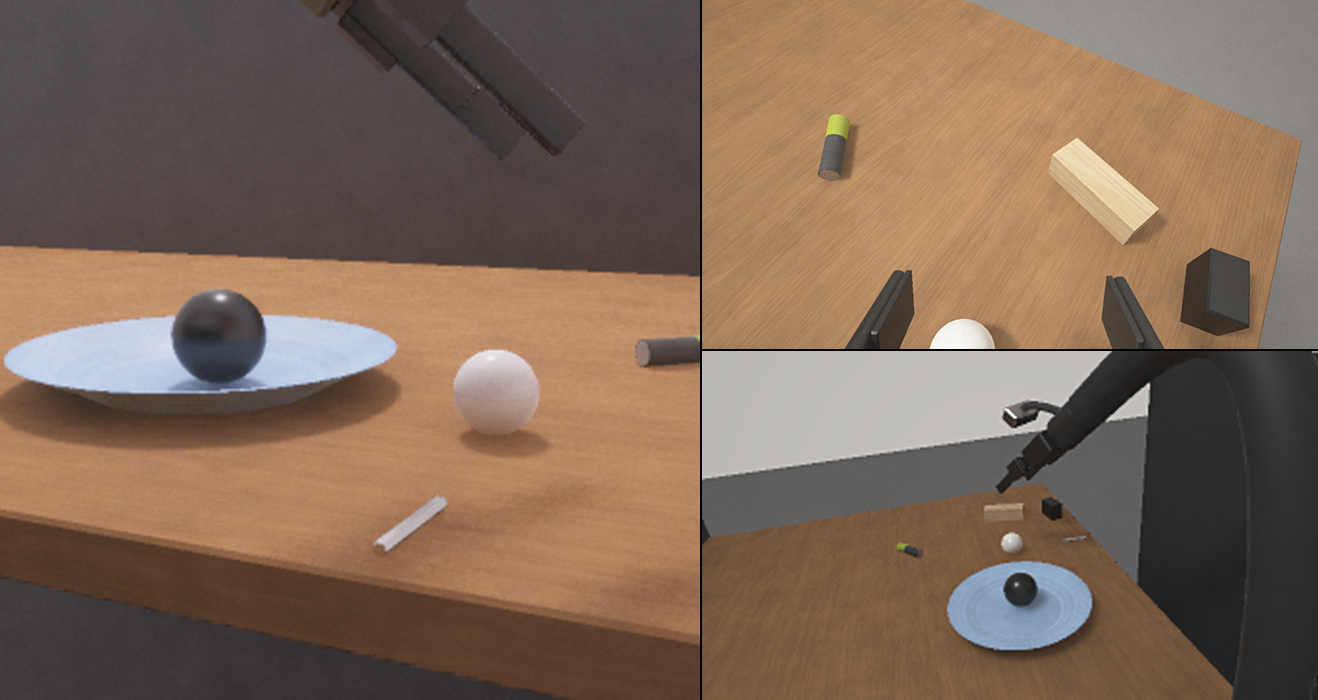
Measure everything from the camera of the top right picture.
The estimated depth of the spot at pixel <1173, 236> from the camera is 29.5 cm.
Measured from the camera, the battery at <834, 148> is 31.1 cm away.
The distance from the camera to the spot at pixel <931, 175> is 32.0 cm.
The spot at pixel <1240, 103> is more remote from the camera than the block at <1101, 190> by 144.4 cm.
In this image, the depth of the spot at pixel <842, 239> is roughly 28.2 cm.
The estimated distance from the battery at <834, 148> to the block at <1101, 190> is 24.0 cm.
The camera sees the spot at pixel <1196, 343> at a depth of 24.8 cm.
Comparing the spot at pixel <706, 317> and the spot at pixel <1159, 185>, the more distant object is the spot at pixel <1159, 185>.
